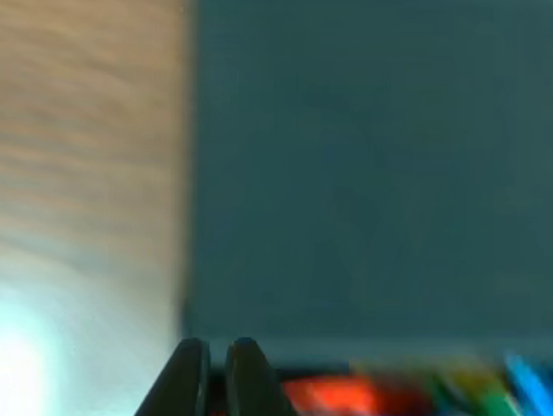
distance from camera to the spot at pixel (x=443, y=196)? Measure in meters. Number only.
0.258
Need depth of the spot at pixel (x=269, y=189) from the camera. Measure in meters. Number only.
0.242
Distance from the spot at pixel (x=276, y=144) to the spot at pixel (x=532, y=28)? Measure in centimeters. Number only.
16.0
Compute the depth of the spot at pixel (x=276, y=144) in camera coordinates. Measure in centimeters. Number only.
25.1
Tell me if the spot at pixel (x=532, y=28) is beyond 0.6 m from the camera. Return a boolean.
false
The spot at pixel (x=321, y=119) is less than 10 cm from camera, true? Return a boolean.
false
